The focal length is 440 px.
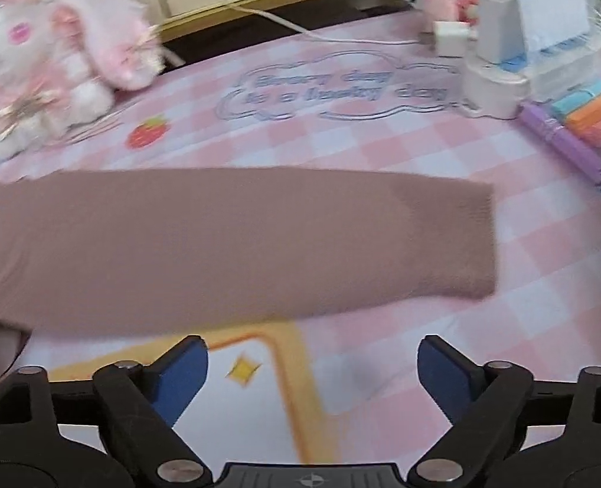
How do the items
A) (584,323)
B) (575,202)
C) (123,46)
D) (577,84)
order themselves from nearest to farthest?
(584,323) < (575,202) < (577,84) < (123,46)

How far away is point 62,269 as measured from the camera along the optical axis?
0.24 m

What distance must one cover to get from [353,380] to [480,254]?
8.3 centimetres

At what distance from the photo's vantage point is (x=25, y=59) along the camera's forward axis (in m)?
0.30

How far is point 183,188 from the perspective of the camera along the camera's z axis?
267 millimetres

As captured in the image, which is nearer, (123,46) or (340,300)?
(340,300)

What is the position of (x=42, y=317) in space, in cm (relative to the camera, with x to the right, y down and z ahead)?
(-15.1, 4.4, 22.5)

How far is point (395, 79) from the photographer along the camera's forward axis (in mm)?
315

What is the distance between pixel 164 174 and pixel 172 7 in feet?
0.76

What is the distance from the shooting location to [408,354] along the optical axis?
0.18m

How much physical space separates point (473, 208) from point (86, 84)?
1.106ft

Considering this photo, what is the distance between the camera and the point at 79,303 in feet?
0.74

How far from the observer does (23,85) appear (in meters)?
0.32

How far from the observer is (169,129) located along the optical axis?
33.2cm

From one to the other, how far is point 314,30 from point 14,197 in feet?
1.04

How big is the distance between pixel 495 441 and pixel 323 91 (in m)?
0.30

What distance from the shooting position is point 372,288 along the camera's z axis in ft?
0.65

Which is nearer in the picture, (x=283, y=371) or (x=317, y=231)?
(x=283, y=371)

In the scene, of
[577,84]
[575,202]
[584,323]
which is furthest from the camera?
[577,84]

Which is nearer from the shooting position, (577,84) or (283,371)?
(283,371)

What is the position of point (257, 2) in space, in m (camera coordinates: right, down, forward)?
(-0.044, -0.240, 0.391)

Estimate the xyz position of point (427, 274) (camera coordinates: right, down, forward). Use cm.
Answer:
(5.7, 1.4, 19.5)

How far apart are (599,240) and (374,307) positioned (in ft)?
0.41
